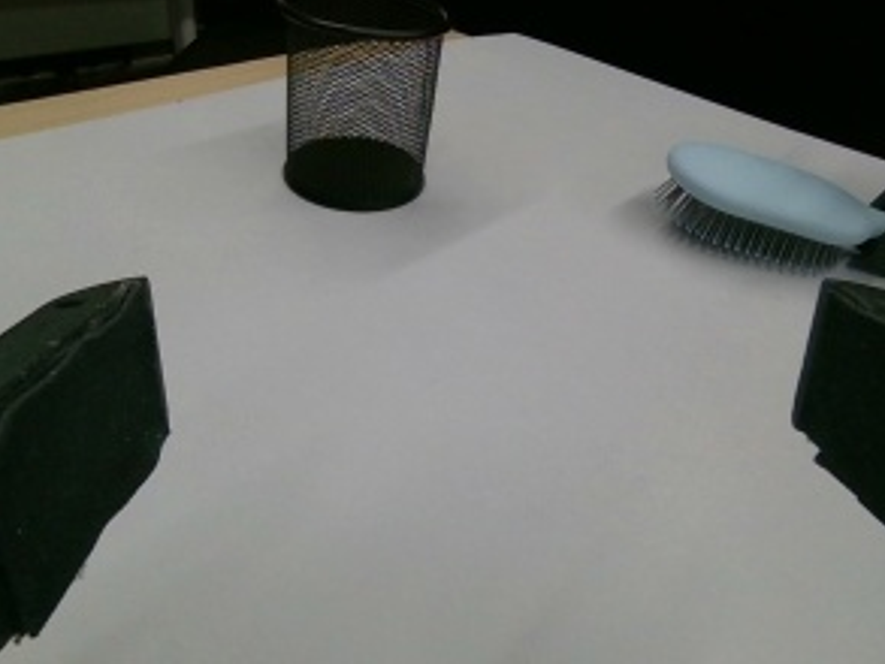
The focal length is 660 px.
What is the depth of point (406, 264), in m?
0.328
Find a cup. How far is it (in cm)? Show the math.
Pixel: (342, 179)
Edge pixels: (288, 96), (433, 96)
Apparent size = 433 − 288 = 145 px
Physical size ≈ 7.5 cm
Distance from the camera = focal length × physical size / apparent size = 660 × 7.5 / 145 = 34.1 cm
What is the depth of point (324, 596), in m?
0.189
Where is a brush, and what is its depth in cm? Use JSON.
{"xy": [750, 206], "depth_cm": 36.4}
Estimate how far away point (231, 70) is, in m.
0.563
